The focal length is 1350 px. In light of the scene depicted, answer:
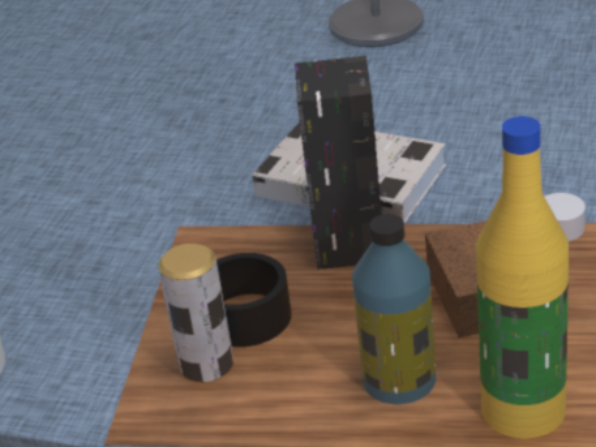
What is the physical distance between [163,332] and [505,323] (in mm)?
394

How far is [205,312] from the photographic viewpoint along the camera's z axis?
1245 mm

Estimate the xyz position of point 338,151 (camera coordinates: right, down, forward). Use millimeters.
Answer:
(40, -71, 1340)

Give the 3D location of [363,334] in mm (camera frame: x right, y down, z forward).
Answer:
(59, 100, 1216)

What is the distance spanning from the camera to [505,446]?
118.7cm

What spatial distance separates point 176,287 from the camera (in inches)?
48.28

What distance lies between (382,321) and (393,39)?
70.4 cm

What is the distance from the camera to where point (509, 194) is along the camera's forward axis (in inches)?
42.28

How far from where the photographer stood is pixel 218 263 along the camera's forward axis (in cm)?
137.1

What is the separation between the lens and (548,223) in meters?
1.08

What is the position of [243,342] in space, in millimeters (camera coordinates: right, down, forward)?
(-54, 117, 1331)

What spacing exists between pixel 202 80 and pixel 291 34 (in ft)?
0.52

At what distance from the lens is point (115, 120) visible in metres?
1.73

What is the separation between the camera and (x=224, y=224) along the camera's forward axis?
1.51 meters

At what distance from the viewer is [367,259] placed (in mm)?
1182
